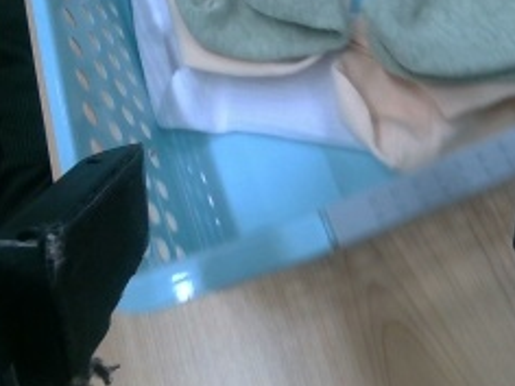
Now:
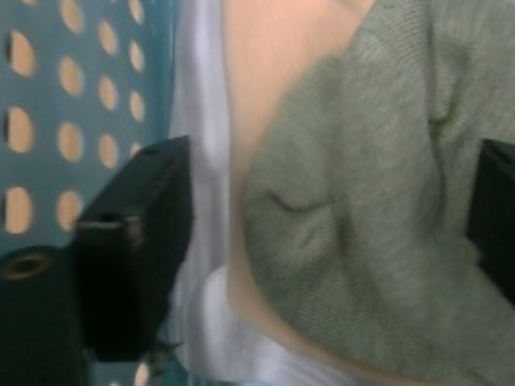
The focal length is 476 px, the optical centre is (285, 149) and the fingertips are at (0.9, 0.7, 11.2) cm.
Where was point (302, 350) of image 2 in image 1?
[228, 68]
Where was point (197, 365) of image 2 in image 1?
[176, 121]
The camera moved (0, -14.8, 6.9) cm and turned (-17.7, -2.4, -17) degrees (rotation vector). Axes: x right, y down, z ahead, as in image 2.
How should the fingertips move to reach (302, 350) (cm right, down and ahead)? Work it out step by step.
In image 1: (228, 68)
Lens distortion: small
Without the rotation = (228, 68) rotated by (17.7, 2.4, 17) degrees = (295, -107)
Shift in y = -107 - 350 = -457 px
Pixels from centre = -107 - 149 = -256 px
Depth = (focal length * move down - pixels from centre * move ahead) / shift = (476 * (-14.8) - (-256) * 6.9) / (-457) = (-7044.8 - (-1766.4)) / (-457) = -5278.4 / (-457) = 11.6 cm
Right of the camera = (x - centre x) * depth / focal length = (302 - 285) * 11.6 / 476 = 0.4 cm
Down from the camera = (y - centre y) * depth / focal length = (350 - 149) * 11.6 / 476 = 4.9 cm
From the fingertips = (right, down, depth) - fingertips = (0.4, 4.9, 11.6) - (0.9, 0.7, 11.2) = (-0.5, 4.2, 0.4) cm
Would closing now pinch that exact spot? no
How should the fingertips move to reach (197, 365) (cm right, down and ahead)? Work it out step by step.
In image 1: (176, 121)
Lens distortion: small
Without the rotation = (176, 121) rotated by (17.7, 2.4, 17) degrees = (226, -62)
Shift in y = -62 - 365 = -427 px
Pixels from centre = -62 - 149 = -211 px
Depth = (focal length * move down - pixels from centre * move ahead) / shift = (476 * (-14.8) - (-211) * 6.9) / (-427) = (-7044.8 - (-1455.9)) / (-427) = -5588.9 / (-427) = 13.1 cm
Right of the camera = (x - centre x) * depth / focal length = (197 - 285) * 13.1 / 476 = -2.4 cm
Down from the camera = (y - centre y) * depth / focal length = (365 - 149) * 13.1 / 476 = 5.9 cm
From the fingertips = (right, down, depth) - fingertips = (-2.4, 5.9, 13.1) - (0.9, 0.7, 11.2) = (-3.3, 5.2, 1.9) cm
Would closing now pinch that exact spot? no
